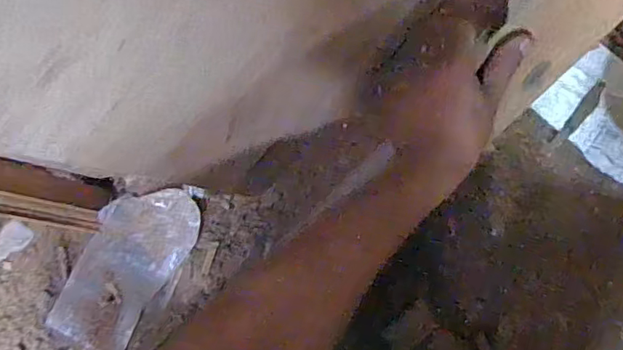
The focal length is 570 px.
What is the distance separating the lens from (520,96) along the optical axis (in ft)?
1.553

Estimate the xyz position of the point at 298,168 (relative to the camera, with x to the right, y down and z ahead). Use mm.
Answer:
(-13, -7, 645)

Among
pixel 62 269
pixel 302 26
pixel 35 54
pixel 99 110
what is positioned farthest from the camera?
pixel 62 269

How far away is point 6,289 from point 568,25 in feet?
2.364

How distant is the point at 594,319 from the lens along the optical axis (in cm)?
60.1

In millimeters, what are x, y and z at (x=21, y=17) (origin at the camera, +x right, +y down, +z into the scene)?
(-143, -79, 293)

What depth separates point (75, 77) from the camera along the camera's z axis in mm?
344

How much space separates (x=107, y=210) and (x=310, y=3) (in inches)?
14.17

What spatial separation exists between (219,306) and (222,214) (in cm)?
11.3

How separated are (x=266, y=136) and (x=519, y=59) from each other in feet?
0.797

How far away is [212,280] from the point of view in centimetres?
68.6

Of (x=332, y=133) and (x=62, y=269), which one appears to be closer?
(x=332, y=133)

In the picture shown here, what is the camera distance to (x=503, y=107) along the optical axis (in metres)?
0.469

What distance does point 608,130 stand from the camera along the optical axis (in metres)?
0.589

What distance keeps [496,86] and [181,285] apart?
42.7cm

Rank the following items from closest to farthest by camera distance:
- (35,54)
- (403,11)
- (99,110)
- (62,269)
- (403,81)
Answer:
(35,54) → (99,110) → (403,11) → (403,81) → (62,269)

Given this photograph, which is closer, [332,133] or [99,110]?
[99,110]

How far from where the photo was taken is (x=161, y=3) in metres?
0.347

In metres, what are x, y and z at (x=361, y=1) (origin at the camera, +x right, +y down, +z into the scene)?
(0.046, -0.156, 0.511)

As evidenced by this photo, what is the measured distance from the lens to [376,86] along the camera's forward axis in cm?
61.7

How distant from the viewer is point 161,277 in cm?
68.3

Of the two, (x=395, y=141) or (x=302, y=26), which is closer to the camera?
(x=302, y=26)

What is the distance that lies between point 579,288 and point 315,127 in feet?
1.101
